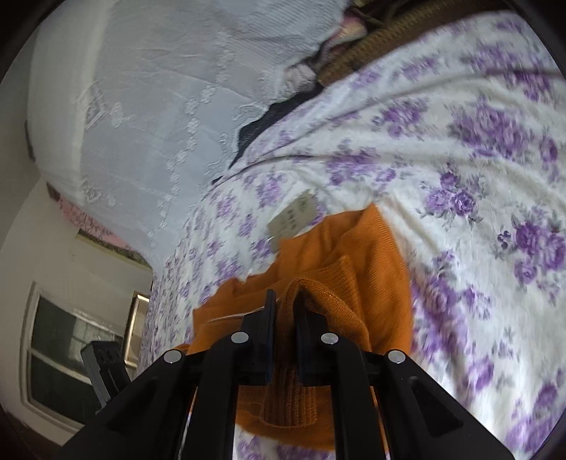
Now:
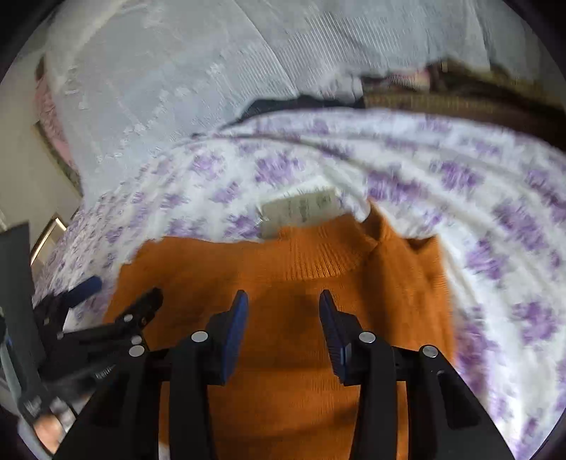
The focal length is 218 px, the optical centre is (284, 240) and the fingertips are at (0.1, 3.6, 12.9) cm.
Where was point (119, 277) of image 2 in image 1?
[193, 320]
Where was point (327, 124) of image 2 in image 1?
[288, 131]
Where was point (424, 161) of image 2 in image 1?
[368, 119]
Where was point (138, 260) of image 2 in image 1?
[204, 303]
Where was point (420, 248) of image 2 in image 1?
[359, 221]
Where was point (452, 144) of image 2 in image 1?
[384, 86]
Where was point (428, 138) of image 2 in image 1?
[363, 95]
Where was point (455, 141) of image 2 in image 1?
[387, 81]
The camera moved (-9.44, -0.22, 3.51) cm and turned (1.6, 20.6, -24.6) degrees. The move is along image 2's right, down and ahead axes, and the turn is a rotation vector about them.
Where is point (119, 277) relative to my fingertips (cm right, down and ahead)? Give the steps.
Match in image 1: (193, 320)
Lens distortion: too large to triangulate
Estimated depth: about 20.8 cm
Right of the camera: about -20.3 cm
Down from the camera: about 4.4 cm
Offset = (right, down, depth) - fingertips = (-20.3, 4.4, 20.8) - (0.1, 3.6, 12.9) = (-20.4, 0.8, 7.9) cm
Between the fingers? no
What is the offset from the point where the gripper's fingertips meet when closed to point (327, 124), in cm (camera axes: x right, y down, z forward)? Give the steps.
Match in image 1: (288, 131)
Lens distortion: significant, but it mostly cancels in the depth
Without the rotation = (288, 131) rotated by (-1.6, -20.6, 24.6) degrees = (255, 131)
Shift in x = 255 - 327 = -72 px
Pixels from centre = 255 - 284 = -29 px
Depth = (focal length * move right - pixels from centre * move ahead) / shift = (218 * (-9.44) - (-29) * 3.51) / (-72) = (-2057.92 - (-101.79)) / (-72) = -1956.13 / (-72) = 27.2 cm
Right of the camera: about 6.1 cm
Down from the camera: about -16.4 cm
Offset = (right, down, depth) - fingertips = (6.1, -16.4, 27.2) - (0.1, 3.6, 12.9) = (6.0, -20.0, 14.3) cm
Between the fingers? no
